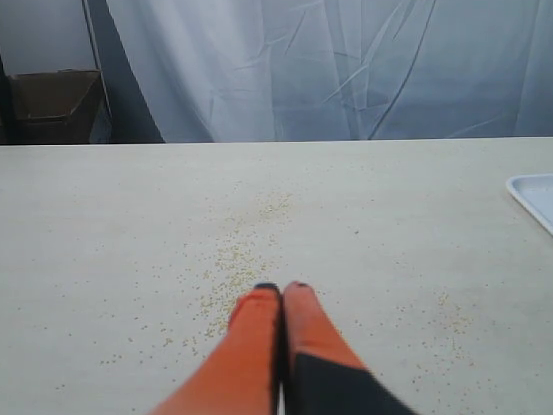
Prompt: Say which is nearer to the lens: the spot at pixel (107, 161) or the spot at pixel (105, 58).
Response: the spot at pixel (107, 161)

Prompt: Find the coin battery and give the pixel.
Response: I can't spot any coin battery.

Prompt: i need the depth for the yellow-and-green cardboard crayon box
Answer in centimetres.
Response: I can't see the yellow-and-green cardboard crayon box here.

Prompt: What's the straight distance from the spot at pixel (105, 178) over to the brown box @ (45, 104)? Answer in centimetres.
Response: roughly 43.6 centimetres

